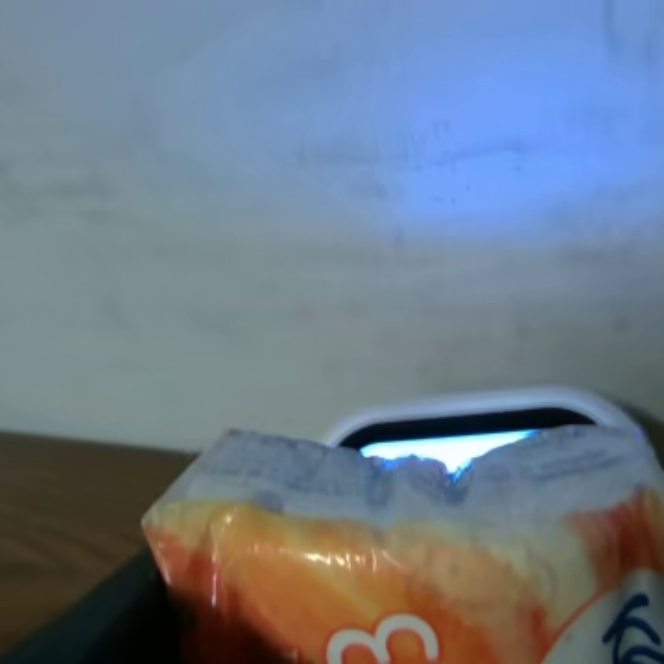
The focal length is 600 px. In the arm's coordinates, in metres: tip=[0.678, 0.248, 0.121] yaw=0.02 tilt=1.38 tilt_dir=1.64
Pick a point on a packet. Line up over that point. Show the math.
Packet: pixel (347, 559)
Where the gripper would land: (408, 549)
Gap right in the image ~ 0.001 m
Gap up in the image ~ -0.019 m
Image right, in the arm's axes = (cos(yaw), sin(yaw)) = (cos(0.02), sin(0.02)) = (1.000, 0.020)
Image up, in the arm's axes = (-sin(yaw), cos(yaw)) = (-0.020, 1.000)
Move = gap right * image right + gap up * image up = 0.001 * (1.000, 0.020) + (-0.019) * (-0.020, 1.000) = (0.001, -0.019) m
New position = tip + move = (0.678, 0.248) + (0.001, -0.019) = (0.679, 0.229) m
Distance to move = sqrt(0.001**2 + (-0.019)**2) = 0.019 m
Lined up before moving (within 0.02 m)? 0.019 < 0.02, so yes
